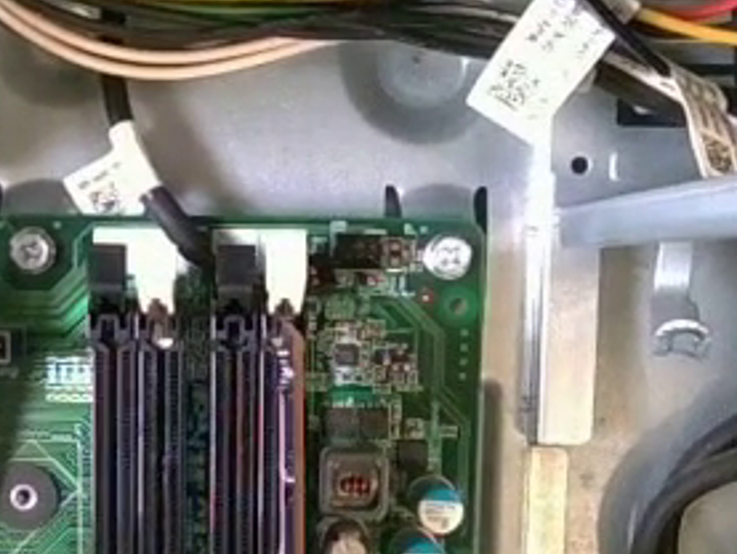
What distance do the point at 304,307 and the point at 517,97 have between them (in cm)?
4.6

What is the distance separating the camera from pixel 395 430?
18.5 cm

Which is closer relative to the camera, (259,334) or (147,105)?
(259,334)

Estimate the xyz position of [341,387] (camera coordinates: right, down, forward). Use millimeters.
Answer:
(-5, 19, 184)

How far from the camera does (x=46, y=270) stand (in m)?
0.178

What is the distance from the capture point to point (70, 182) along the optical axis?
7.30 inches

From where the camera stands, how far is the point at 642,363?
20.6 centimetres

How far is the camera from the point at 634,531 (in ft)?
0.665

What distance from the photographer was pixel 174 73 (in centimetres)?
18.1

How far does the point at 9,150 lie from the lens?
0.610ft

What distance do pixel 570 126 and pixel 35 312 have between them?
0.326 ft

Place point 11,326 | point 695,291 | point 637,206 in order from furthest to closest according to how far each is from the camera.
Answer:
point 695,291
point 11,326
point 637,206

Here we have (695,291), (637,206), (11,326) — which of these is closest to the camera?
(637,206)

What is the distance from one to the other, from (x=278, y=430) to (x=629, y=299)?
0.077 metres

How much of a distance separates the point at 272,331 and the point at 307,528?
0.036 m

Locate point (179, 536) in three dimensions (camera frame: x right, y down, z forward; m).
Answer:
(-0.031, 0.042, 0.167)

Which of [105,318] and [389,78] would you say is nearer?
[105,318]

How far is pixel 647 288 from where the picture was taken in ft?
0.674

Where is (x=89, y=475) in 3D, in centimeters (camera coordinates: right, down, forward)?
(-4.9, 3.5, 17.8)

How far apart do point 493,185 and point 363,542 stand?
0.225 ft

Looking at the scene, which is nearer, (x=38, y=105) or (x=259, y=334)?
(x=259, y=334)

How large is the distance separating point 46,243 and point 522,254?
0.279 ft

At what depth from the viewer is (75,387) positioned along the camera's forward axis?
178mm
